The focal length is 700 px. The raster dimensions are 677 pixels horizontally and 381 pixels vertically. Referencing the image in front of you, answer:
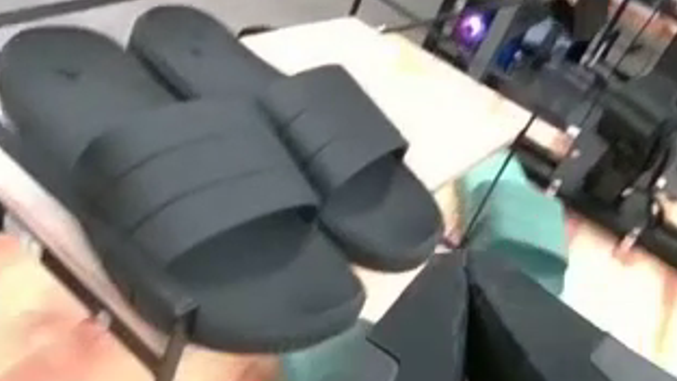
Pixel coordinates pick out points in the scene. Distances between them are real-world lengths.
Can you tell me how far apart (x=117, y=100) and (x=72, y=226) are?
84mm

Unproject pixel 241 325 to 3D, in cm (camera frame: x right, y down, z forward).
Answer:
(-3.9, 5.5, 29.1)

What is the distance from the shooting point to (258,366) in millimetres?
500

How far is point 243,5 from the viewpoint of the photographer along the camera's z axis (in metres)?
2.952

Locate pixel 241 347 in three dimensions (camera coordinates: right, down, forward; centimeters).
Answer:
(-3.9, 6.4, 29.3)

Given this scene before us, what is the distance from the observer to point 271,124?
14.81 inches

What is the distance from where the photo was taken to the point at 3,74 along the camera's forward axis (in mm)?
377

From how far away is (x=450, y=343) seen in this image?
0.072 metres

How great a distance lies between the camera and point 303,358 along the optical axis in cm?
48.0

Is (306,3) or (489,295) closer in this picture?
(489,295)

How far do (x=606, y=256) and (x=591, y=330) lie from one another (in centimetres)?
75.9

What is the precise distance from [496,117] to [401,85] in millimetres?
91

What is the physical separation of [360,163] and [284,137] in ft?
0.140

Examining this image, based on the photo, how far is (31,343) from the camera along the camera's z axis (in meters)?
0.457

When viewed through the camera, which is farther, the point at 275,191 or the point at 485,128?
the point at 485,128

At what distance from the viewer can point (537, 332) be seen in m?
0.074

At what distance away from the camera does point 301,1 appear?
3203 millimetres

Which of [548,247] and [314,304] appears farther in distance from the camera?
[548,247]

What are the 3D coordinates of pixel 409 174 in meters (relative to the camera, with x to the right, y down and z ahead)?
(0.045, -0.010, 0.436)

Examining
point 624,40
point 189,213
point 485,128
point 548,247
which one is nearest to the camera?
point 189,213

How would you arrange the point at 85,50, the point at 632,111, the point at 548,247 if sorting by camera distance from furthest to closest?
the point at 632,111
the point at 548,247
the point at 85,50

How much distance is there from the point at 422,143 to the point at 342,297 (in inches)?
8.91

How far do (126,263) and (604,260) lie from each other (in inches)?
23.91
